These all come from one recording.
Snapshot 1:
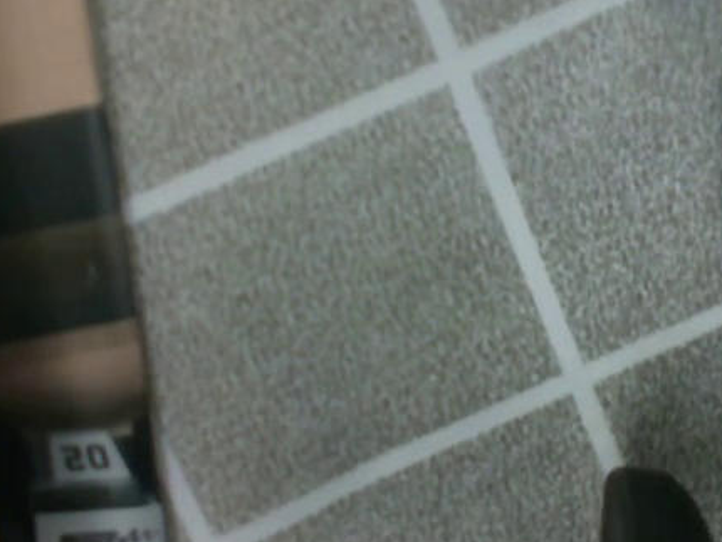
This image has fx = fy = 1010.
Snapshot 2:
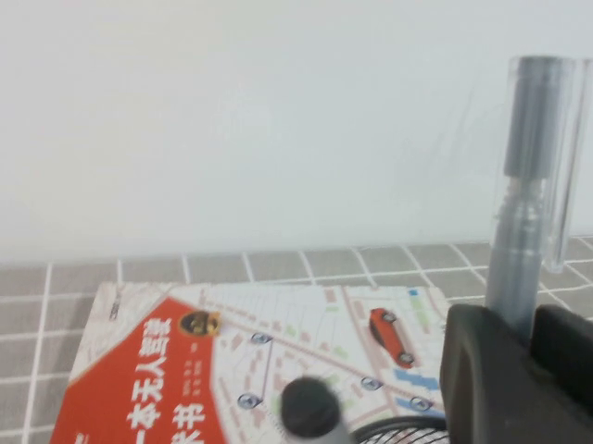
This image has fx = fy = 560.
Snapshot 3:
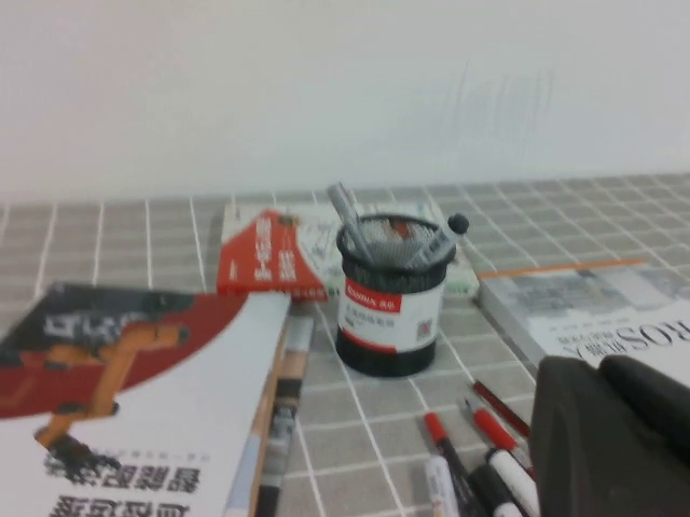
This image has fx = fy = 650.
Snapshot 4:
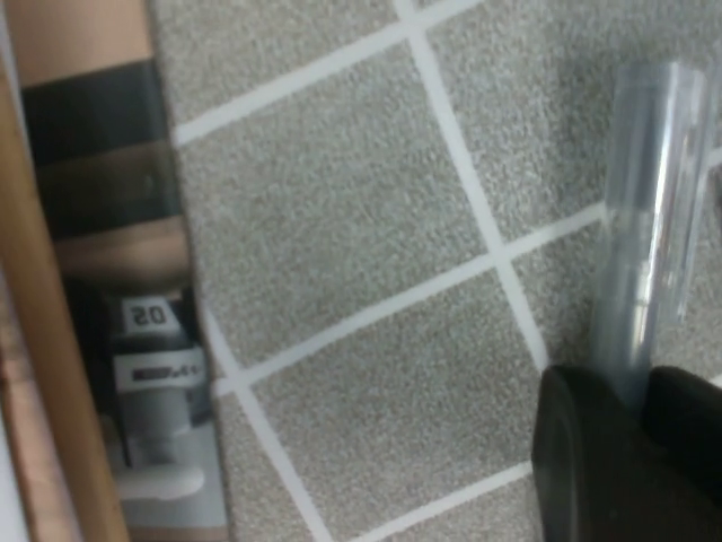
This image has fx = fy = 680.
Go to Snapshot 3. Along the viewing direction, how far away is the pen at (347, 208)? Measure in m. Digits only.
0.483

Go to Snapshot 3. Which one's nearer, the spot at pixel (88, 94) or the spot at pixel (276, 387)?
spot at pixel (276, 387)

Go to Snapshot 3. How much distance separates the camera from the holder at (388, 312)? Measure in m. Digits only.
0.483

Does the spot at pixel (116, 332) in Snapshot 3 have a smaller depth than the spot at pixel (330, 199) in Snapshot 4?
no

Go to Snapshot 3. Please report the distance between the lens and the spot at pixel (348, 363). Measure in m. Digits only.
0.521

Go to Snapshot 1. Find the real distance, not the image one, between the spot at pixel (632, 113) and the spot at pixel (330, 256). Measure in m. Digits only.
0.038

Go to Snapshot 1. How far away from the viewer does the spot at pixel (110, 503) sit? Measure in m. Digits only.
0.115

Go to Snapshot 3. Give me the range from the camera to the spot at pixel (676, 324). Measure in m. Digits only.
0.566

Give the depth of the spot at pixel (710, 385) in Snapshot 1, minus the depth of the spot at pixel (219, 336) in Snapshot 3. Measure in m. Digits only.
-0.401

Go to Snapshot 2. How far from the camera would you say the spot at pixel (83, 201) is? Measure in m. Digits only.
0.433

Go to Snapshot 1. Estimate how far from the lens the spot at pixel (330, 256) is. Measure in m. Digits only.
0.117

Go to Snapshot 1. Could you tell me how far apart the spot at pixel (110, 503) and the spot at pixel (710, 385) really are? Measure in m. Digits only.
0.072

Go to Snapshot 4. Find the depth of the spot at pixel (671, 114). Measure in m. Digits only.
0.104

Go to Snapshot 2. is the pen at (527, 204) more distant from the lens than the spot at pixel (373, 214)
no

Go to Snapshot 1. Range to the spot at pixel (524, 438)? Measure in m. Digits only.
0.120

